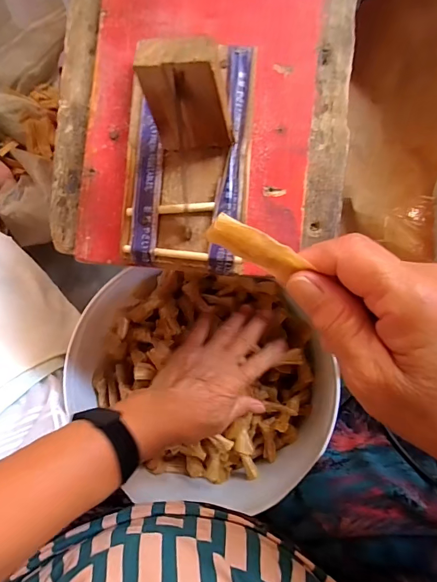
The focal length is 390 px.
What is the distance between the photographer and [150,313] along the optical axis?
470 millimetres

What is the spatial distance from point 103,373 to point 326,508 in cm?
28.1

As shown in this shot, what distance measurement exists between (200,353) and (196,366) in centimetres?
1.6

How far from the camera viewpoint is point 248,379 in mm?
411

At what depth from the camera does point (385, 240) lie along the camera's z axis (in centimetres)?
37.4

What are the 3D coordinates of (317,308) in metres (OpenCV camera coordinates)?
(0.046, 0.008, 0.184)

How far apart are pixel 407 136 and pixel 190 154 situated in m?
0.299

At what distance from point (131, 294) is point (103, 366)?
9.3 centimetres

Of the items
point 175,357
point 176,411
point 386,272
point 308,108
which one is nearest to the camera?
point 386,272

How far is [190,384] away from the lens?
1.276 feet

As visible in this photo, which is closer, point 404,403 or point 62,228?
point 404,403

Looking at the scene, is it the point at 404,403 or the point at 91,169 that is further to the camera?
the point at 91,169

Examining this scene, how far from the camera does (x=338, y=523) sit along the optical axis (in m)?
0.349

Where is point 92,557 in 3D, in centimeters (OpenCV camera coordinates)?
(-10.0, 21.0, 30.8)

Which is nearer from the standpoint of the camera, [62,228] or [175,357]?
[62,228]

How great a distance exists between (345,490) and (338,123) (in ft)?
1.059

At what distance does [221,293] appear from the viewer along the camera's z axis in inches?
18.98

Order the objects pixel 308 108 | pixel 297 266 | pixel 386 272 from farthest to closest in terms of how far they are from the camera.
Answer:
pixel 308 108, pixel 297 266, pixel 386 272

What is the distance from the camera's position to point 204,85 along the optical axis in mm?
218

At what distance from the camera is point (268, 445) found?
46.7 cm

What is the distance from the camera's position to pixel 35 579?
32.6cm

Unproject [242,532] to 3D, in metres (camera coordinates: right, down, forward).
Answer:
(0.020, 0.204, 0.330)
